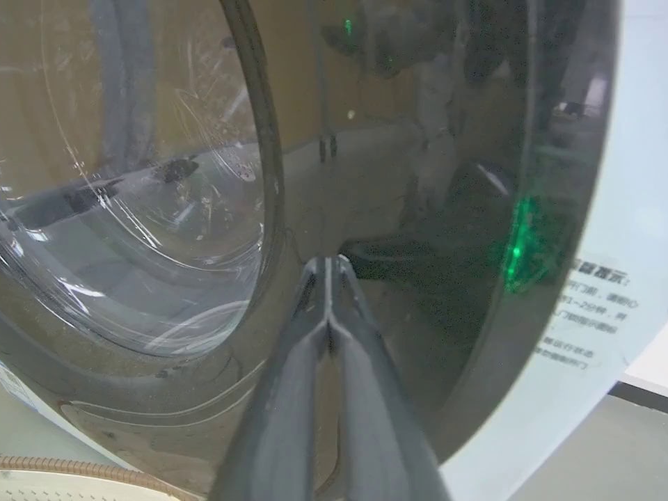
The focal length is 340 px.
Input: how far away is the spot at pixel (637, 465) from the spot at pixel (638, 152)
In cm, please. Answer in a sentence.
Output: A straight line from the spot at pixel (638, 152) to the spot at pixel (637, 465) would be 79.8 centimetres long.
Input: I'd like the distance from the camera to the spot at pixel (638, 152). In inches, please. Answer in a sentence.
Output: Relative to the camera, the spot at pixel (638, 152) sits at a depth of 3.7 inches.
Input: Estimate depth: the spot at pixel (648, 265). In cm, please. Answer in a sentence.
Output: Along the camera's viewing axis, the spot at pixel (648, 265) is 10.8 centimetres out.
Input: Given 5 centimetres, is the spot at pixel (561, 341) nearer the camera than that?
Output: no
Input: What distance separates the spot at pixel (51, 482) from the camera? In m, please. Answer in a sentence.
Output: The spot at pixel (51, 482) sits 0.311 metres from the camera.
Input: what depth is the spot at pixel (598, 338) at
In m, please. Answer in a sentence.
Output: The distance from the camera to the spot at pixel (598, 338) is 0.123 metres.
